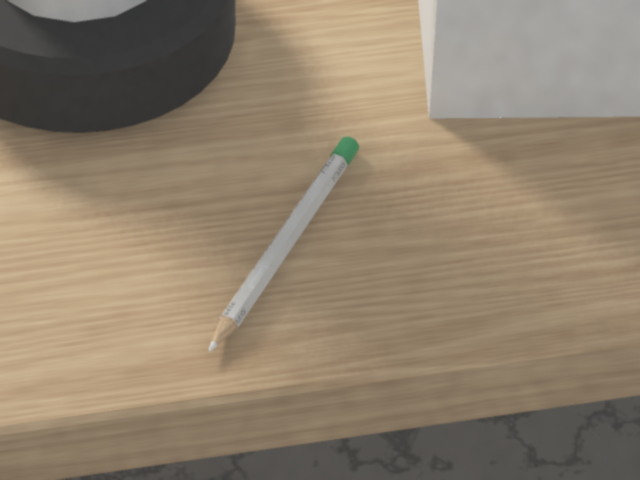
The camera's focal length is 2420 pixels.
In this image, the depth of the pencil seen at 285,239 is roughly 80.0 centimetres.
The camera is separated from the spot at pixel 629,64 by 83.4 centimetres.
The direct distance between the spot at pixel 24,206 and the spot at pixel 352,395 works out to 13.4 centimetres.
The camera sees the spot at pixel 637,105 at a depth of 84.9 centimetres.
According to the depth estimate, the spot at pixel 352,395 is 77.2 centimetres from the camera.
